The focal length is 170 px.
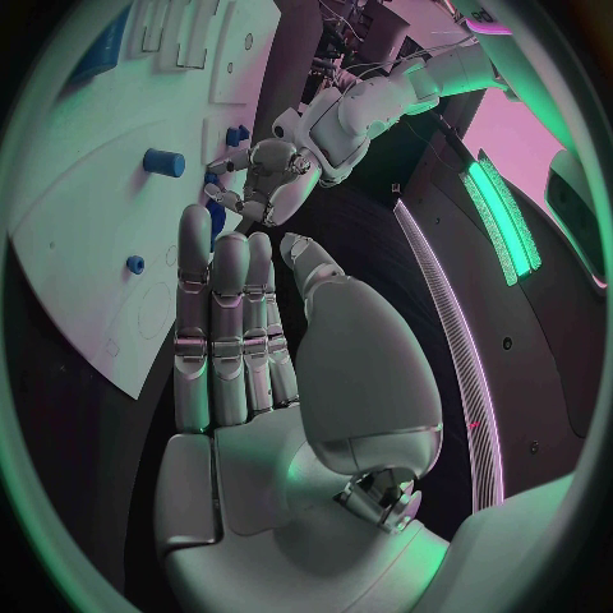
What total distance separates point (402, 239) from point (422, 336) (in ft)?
5.126

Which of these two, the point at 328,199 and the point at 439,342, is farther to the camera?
the point at 328,199

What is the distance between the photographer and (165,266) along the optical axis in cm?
17.9

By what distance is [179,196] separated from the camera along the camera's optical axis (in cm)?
16.1

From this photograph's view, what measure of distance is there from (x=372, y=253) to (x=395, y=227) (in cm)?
120.7

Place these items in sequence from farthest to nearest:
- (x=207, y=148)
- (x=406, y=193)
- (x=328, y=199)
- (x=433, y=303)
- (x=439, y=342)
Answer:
(x=406, y=193), (x=328, y=199), (x=433, y=303), (x=439, y=342), (x=207, y=148)

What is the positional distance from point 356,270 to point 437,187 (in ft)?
5.839

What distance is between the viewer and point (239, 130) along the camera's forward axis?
0.640ft

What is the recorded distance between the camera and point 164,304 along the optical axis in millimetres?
199

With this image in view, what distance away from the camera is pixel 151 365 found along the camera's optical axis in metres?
0.190

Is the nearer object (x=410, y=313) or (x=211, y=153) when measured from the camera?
(x=211, y=153)

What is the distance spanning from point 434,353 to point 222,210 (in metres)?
1.686

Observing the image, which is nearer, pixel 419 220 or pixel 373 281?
pixel 373 281

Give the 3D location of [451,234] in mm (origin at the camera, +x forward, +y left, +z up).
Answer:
(1521, -1773, 679)

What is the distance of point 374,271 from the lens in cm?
152.9

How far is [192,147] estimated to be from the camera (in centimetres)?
14.7

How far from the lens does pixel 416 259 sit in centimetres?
212.6

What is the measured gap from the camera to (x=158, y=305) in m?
0.187

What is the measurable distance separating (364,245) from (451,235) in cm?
113.2

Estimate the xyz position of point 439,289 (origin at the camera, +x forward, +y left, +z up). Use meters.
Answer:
(1.662, -1.642, 0.157)

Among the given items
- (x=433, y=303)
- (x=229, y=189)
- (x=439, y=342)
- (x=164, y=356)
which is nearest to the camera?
(x=164, y=356)

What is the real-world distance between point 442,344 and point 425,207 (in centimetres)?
170.0

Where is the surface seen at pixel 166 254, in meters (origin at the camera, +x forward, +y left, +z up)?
(0.175, 0.172, 0.052)
